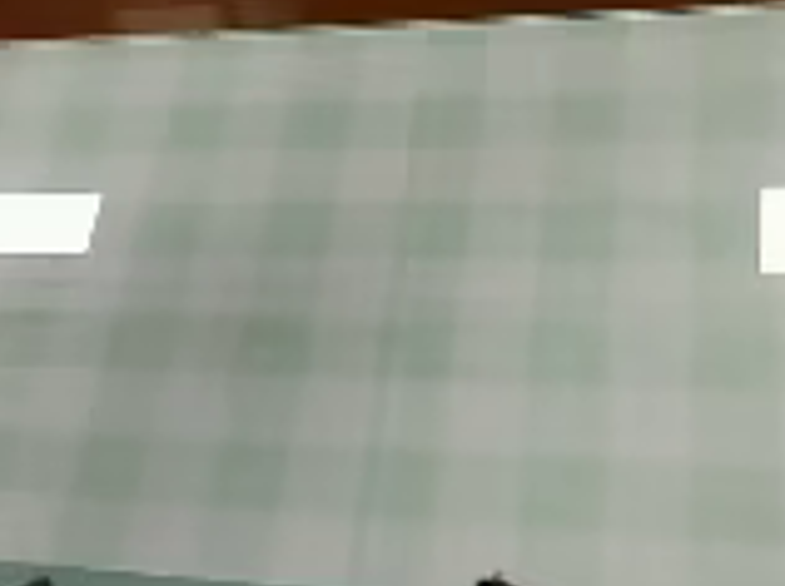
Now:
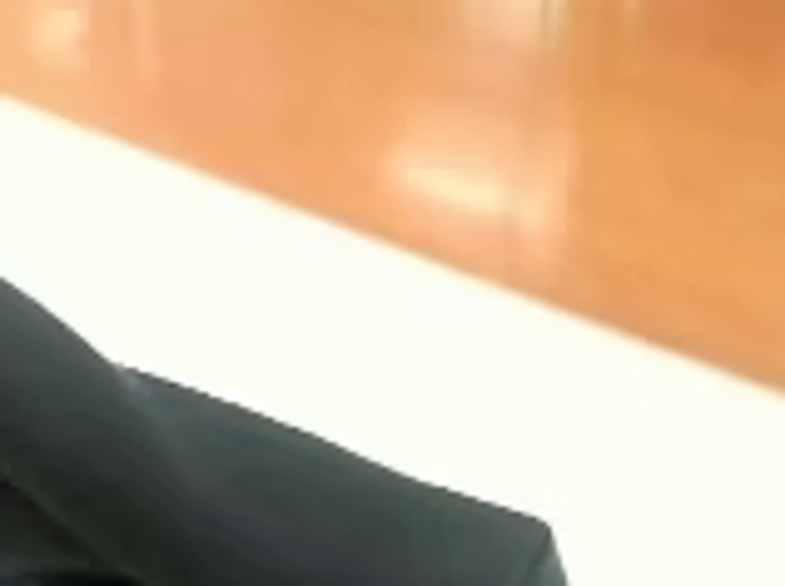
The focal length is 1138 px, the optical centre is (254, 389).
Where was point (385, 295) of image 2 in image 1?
[70, 110]
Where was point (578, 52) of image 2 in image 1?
out of view
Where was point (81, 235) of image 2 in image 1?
out of view
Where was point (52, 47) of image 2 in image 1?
out of view
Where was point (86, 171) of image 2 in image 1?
out of view
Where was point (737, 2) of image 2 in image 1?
out of view
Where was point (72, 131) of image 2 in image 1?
out of view
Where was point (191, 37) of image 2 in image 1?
out of view
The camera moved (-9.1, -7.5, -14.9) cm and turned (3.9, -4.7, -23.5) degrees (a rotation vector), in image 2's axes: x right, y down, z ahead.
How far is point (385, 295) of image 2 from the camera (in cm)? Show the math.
In image 1: (70, 110)
Lens distortion: small
Corrected for the turn = (70, 110) rotated by (-3.9, 4.7, 23.5) degrees = (272, 160)
Disparity in y = 160 - 295 = -135 px
Pixels from centre = 160 - 389 = -229 px
Depth = (focal length · move down - pixels from centre · move ahead) / disparity = (1138 · (-7.5) - (-229) · (-14.9)) / (-135) = (-8535 - 3412.1) / (-135) = -11947.1 / (-135) = 88.5 cm
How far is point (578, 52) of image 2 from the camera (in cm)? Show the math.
In image 1: out of view, so can't triangulate
Depth by eye ≈ 103.6 cm
